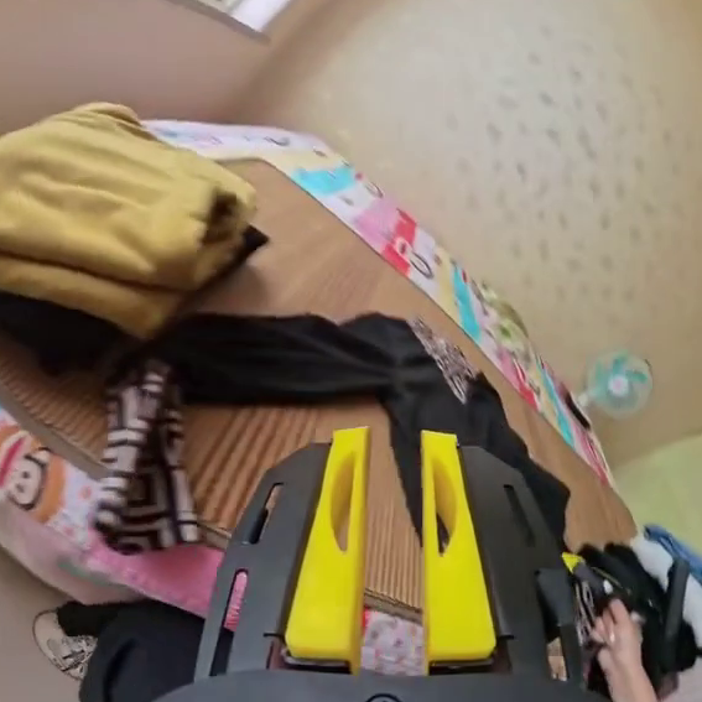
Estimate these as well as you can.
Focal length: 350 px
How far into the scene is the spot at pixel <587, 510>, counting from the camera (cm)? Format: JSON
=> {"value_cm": 94}
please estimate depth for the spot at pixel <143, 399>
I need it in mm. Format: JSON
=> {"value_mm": 281}
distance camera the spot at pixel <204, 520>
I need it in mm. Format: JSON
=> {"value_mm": 270}
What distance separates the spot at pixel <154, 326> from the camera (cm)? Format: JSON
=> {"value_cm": 28}
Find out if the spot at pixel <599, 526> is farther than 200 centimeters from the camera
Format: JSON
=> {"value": false}
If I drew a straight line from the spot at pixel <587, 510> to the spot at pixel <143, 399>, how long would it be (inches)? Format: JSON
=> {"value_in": 51}
